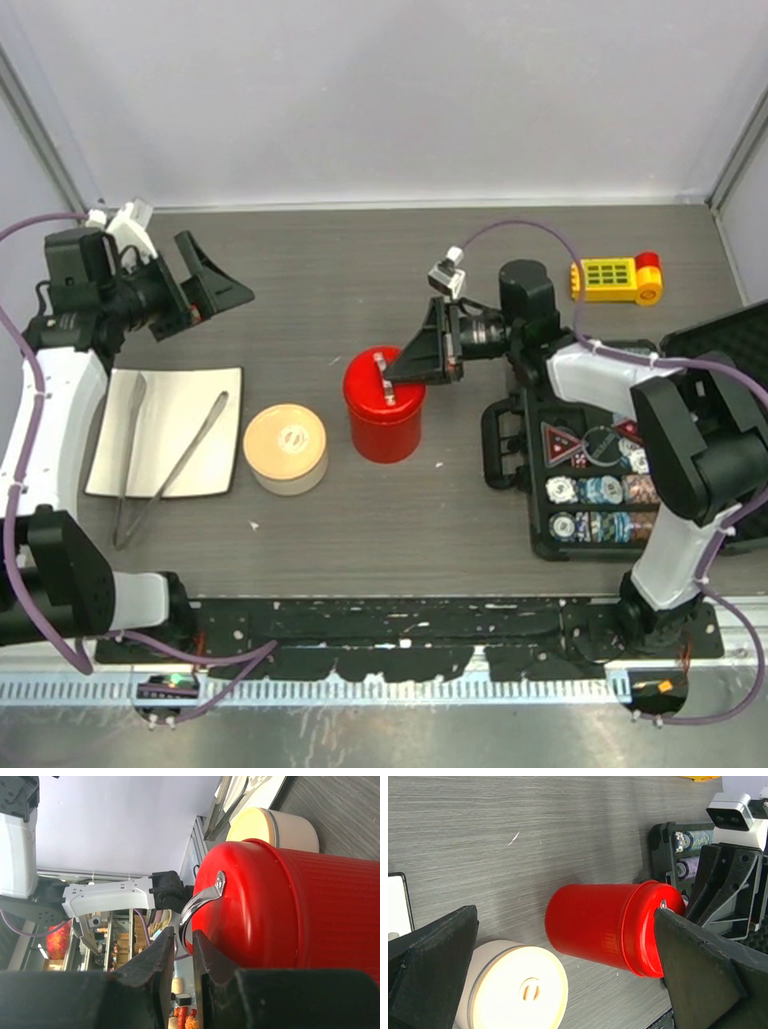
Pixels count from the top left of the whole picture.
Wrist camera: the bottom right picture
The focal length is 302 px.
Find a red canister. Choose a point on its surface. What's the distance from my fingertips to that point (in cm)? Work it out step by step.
Where the fingertips would meet: at (564, 911), depth ≈ 14.9 cm
Red canister: at (601, 925), depth ≈ 34.1 cm
Forward = object depth - fingertip depth = 34.1 - 14.9 = 19.2 cm
Right of the fingertips ≈ 3.9 cm
Down from the fingertips ≈ 3.9 cm
Total distance = √(forward² + right² + down²) = √(19.2² + 3.9² + 3.9²) = 20.0 cm
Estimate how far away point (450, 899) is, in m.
0.337
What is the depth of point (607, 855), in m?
0.507
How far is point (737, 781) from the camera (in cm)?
81.4
